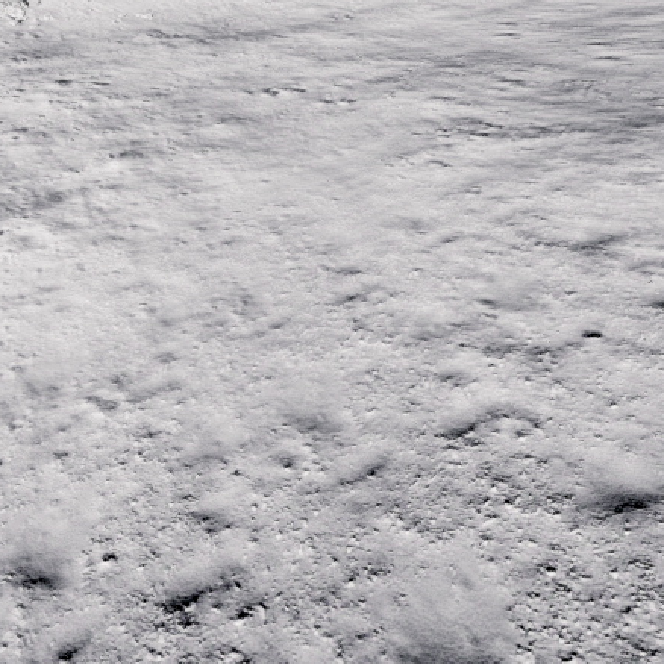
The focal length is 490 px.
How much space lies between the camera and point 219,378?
30.5 ft

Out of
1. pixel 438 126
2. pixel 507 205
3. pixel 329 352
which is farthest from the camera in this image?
pixel 438 126

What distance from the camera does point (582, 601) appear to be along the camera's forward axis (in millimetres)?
4816

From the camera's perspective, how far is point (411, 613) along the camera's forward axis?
5299mm

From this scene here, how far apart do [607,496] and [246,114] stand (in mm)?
18661

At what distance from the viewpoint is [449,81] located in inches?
751

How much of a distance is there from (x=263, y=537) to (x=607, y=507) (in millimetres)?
4371

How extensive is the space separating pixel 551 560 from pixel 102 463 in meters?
7.01

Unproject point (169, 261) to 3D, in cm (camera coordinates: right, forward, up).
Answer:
(-410, 1300, 183)

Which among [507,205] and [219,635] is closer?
[219,635]

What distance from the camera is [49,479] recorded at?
852 centimetres

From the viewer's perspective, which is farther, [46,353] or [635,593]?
[46,353]

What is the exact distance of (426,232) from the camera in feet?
36.7

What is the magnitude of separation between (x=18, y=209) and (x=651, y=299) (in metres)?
17.8

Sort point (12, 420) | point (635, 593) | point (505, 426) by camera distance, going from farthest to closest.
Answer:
point (12, 420) > point (505, 426) > point (635, 593)

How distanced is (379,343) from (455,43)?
22541mm

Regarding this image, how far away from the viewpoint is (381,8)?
1282 inches

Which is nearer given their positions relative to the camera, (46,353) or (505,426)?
(505,426)

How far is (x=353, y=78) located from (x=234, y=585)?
68.1 ft

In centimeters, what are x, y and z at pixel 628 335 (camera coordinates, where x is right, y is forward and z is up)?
(475, 727, -6)

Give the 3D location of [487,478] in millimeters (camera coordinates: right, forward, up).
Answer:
(2076, 6245, -1929)

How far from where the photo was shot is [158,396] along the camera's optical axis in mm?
9359

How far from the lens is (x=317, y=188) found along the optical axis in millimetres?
14189
